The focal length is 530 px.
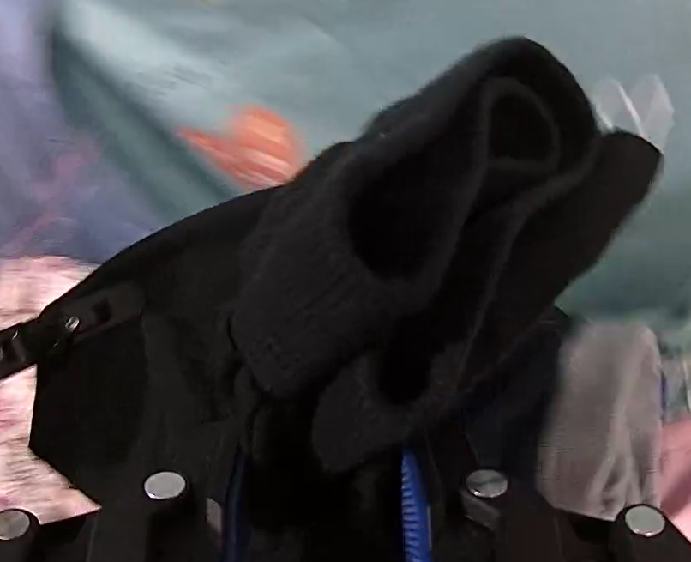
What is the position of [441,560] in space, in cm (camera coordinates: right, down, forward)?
(1.4, 4.2, 7.0)

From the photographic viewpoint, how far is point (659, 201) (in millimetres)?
294

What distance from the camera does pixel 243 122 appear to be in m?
0.448

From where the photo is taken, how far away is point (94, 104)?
0.524m

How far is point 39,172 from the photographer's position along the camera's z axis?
0.719 metres

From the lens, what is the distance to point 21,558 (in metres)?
0.060

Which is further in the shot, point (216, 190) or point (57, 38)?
point (216, 190)

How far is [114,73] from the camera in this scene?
48.0 cm

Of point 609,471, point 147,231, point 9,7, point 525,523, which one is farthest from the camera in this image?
point 147,231

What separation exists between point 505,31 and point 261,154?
0.258 meters

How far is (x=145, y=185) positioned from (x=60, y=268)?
8.09 inches

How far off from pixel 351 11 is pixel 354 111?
0.081 meters

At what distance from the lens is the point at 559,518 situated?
0.233 feet

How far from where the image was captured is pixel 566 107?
4.22 inches

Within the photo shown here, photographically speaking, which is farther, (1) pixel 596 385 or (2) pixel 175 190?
(2) pixel 175 190

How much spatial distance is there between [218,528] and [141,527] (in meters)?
0.013

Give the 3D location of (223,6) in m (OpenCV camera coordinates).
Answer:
(-0.094, -0.211, 0.360)

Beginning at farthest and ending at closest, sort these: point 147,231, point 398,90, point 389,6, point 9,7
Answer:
point 147,231, point 9,7, point 398,90, point 389,6

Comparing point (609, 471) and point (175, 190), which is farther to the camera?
point (175, 190)

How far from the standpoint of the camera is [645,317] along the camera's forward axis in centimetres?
33.7

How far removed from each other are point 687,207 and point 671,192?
0.014 meters

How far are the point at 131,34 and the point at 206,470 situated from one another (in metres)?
0.468

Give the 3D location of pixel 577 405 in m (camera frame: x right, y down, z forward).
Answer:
(0.103, 0.056, 0.215)
